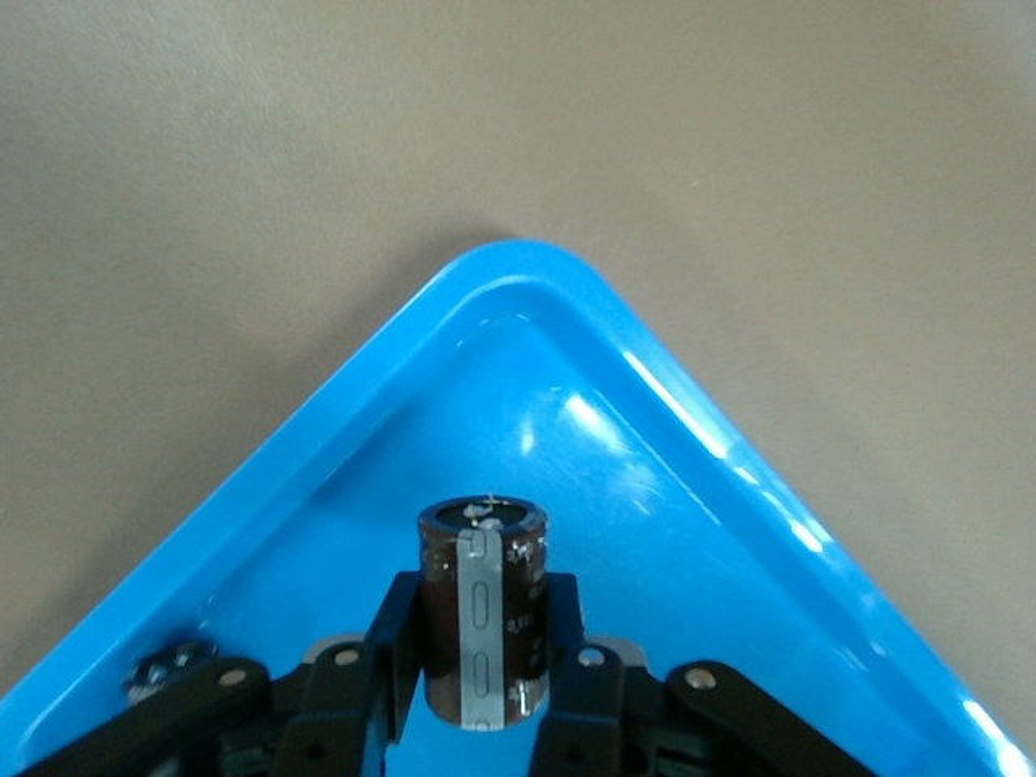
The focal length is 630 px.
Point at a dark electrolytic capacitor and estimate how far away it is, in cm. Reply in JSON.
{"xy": [483, 543], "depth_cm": 13.0}
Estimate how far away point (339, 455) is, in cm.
21.8
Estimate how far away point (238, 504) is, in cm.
19.4
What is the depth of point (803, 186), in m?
0.237
